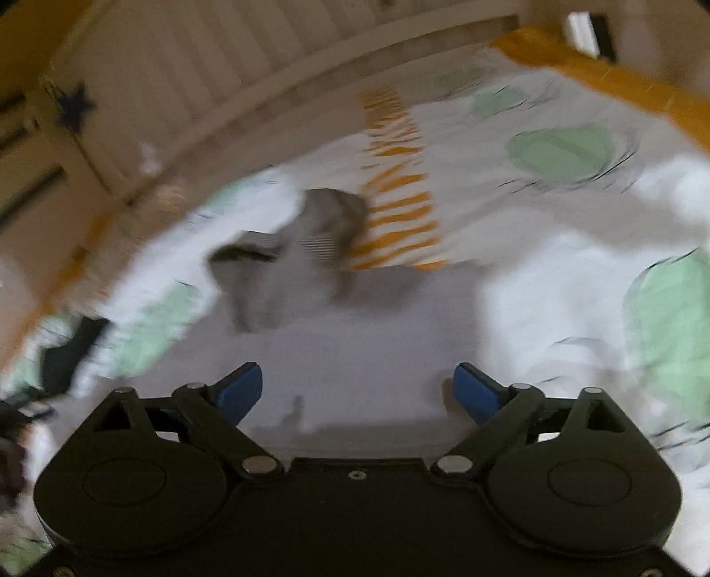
Operator: Between the surface at column 308, row 331 and the surface at column 571, row 96, what's closest to the camera? Return JSON.
Robot: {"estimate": "surface at column 308, row 331"}
Operator: I want to know how far the surface at column 411, row 139 is from the camera. Use inches. Roughly is fine. Return JSON.
Robot: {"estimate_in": 20}
Operator: What is the true 3D distance from the surface at column 571, row 96 to the surface at column 382, row 67? Use inches. Roughly is fine. Return JSON.
Robot: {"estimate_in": 26}
Operator: What's the distance to the surface at column 382, row 67 from the camera position? Use inches. Roughly is fine. Return JSON.
Robot: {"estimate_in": 33}
Operator: Using depth, how far is the surface at column 252, row 452 from the surface at column 411, row 139? Use inches. Roughly is fine. Return JSON.
Robot: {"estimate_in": 22}
Operator: Could you work out the distance between the surface at column 420, row 358 and the surface at column 308, row 331? Use inches. Roughly is fine. Return JSON.
Robot: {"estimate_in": 4}
Operator: Depth of the surface at column 420, row 358 from the viewer? Use inches. Roughly is fine. Return JSON.
Robot: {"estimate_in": 8}
